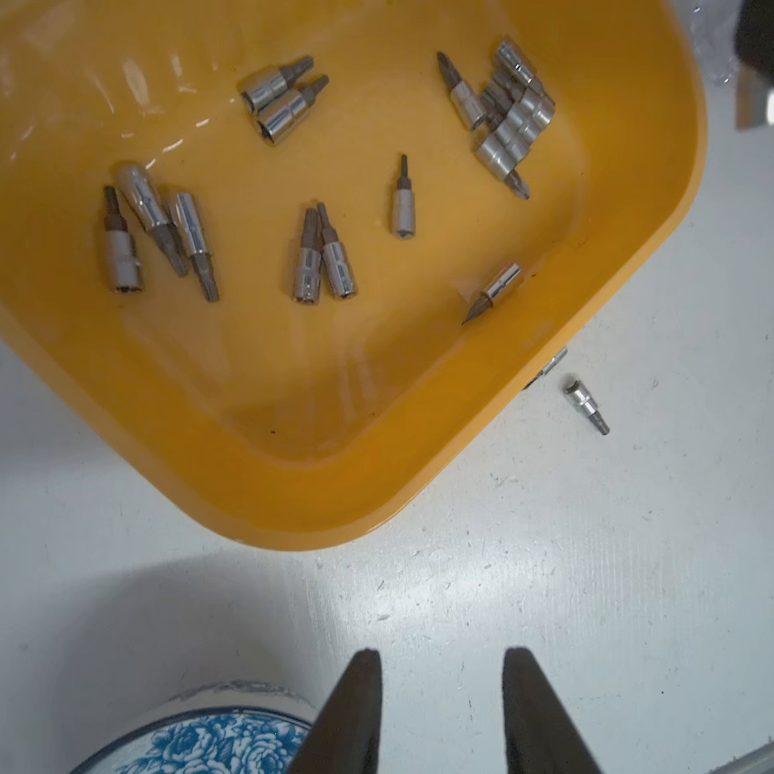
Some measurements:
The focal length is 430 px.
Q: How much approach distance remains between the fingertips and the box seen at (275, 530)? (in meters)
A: Looks like 0.040 meters.
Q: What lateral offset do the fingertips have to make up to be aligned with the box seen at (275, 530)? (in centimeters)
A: 4.0 centimeters left, approximately.
